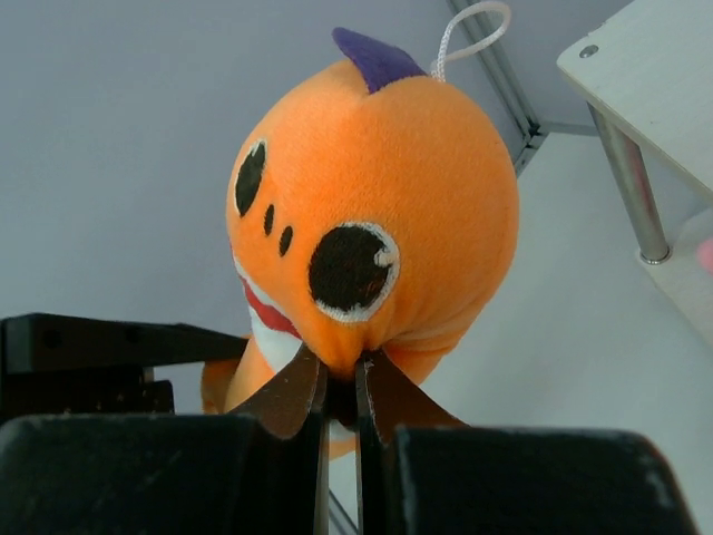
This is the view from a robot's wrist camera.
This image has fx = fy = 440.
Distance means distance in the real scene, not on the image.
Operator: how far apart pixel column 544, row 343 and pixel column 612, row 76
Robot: around 37.9cm
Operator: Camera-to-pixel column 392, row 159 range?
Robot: around 10.2cm
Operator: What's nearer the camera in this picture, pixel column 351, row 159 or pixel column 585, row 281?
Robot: pixel column 351, row 159
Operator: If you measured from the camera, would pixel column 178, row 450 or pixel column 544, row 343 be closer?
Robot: pixel column 178, row 450
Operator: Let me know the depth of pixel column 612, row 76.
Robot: around 28.4cm
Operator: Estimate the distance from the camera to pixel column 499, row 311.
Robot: around 64.4cm
